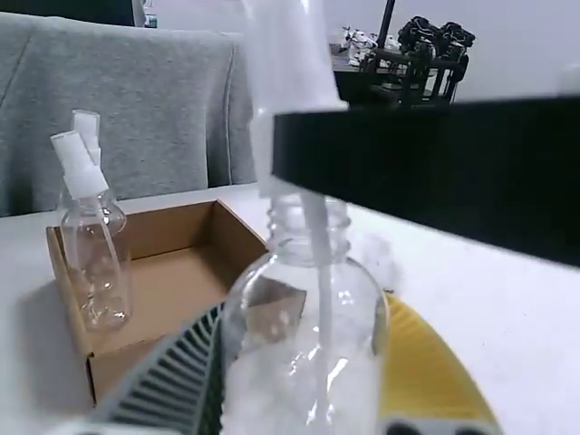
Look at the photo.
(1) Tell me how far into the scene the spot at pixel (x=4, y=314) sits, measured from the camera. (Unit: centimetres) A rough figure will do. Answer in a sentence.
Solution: I'd say 33 centimetres.
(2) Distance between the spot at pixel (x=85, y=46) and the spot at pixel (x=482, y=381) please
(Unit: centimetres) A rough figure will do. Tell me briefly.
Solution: Somewhere around 44 centimetres.
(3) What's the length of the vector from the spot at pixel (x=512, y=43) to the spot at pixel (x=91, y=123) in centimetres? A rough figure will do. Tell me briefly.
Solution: Close to 231 centimetres.
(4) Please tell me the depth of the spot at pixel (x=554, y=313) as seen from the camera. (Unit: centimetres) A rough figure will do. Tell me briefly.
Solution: Estimated at 40 centimetres.
